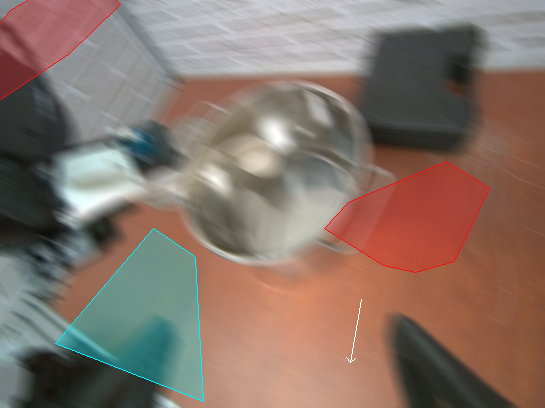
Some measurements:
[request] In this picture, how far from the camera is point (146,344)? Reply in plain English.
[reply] Somewhere near 3.2 inches.
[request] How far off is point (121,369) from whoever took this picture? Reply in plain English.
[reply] The depth is 2.8 inches.
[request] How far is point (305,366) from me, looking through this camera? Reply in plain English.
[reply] Point (305,366) sits about 13.7 inches away.
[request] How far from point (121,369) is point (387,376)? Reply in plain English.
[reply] Estimated: 14.2 inches.
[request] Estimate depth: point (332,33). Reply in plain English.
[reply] About 19.9 inches from the camera.
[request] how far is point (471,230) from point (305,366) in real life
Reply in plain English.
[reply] Straight line: 12.6 inches.
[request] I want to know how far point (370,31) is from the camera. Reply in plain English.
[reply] The depth is 18.5 inches.
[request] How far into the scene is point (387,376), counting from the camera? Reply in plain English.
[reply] Estimated at 12.2 inches.
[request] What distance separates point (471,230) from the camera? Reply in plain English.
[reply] Around 13.3 inches.
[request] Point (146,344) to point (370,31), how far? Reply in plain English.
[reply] Roughly 23.6 inches.
